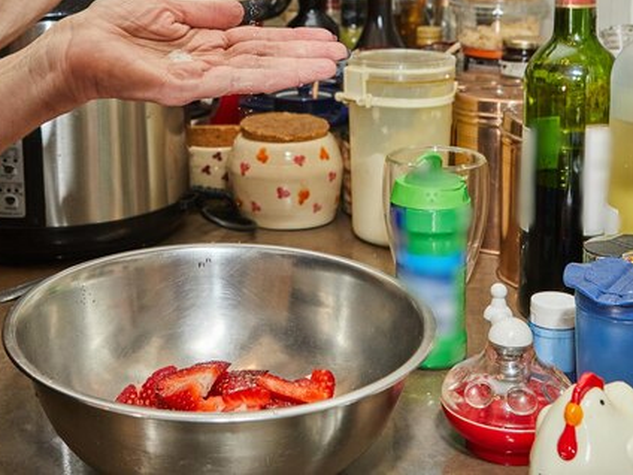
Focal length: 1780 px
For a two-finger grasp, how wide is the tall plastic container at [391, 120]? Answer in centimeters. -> 11.4 cm
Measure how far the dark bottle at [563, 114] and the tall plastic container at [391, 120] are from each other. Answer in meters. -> 0.272 m
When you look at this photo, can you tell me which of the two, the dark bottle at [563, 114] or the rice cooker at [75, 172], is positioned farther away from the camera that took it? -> the rice cooker
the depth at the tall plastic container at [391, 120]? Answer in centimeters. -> 170.2 cm
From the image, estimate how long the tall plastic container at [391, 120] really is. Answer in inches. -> 7.3 in
